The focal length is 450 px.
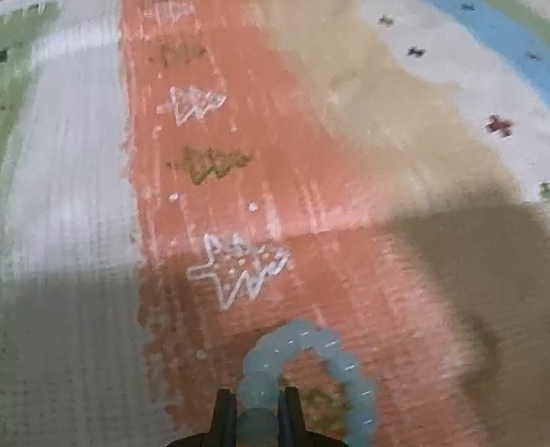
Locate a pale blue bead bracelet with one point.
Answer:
(344,376)

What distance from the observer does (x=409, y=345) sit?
168mm

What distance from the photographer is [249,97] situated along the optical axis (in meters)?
0.281

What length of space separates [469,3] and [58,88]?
458 mm

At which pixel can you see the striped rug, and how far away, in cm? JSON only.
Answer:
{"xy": [72, 222], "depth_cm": 20.1}

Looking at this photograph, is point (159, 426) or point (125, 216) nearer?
point (159, 426)

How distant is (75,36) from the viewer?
344mm

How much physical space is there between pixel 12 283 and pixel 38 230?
1.23 inches

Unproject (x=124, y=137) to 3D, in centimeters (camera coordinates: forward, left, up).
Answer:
(24.8, 8.5, 5.2)

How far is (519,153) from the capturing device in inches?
10.32

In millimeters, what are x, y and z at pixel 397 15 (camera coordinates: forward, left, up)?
(400, -119, 207)

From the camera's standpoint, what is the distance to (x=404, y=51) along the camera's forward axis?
346 millimetres

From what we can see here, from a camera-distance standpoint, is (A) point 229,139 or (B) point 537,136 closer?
(A) point 229,139

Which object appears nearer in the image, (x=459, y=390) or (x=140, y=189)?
(x=459, y=390)

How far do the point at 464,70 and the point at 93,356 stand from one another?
13.29 inches

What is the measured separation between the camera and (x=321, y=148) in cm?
24.9

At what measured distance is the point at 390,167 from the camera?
24.1 centimetres

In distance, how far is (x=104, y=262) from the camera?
18.6cm

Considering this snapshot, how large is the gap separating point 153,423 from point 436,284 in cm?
13.1
